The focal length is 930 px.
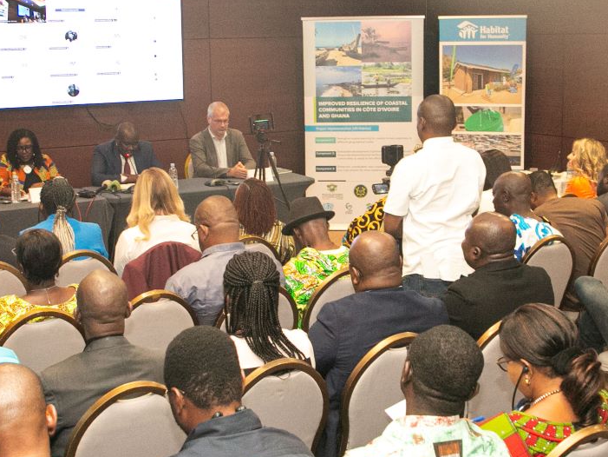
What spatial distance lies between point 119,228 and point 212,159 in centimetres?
160

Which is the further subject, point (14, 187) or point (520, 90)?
point (520, 90)

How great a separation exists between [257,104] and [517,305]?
7128 mm

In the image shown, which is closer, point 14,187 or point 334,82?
point 14,187

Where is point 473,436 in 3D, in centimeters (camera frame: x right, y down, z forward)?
(45, 55, 249)

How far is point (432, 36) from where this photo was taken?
11376 mm

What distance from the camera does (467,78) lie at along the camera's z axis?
33.5 ft

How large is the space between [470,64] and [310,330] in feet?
22.8

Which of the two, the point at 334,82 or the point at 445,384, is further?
the point at 334,82

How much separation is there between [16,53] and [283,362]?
23.1ft

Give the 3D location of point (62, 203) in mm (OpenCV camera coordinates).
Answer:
(-1457, -152, 5719)

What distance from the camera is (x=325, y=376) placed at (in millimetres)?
3704

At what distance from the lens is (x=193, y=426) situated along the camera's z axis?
8.13ft

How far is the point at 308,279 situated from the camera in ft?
15.2

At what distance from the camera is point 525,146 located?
10.6 m

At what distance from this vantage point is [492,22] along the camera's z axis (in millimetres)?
9964

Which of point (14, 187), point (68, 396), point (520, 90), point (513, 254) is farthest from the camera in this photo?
point (520, 90)

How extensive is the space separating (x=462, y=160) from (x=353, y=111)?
18.4ft

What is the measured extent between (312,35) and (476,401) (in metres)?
7.33

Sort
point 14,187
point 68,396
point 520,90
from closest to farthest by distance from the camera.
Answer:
point 68,396 < point 14,187 < point 520,90

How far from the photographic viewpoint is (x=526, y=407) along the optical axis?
290 cm

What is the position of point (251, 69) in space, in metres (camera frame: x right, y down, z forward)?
(-0.58, -1.81, 10.60)

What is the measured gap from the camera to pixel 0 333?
3.89 m
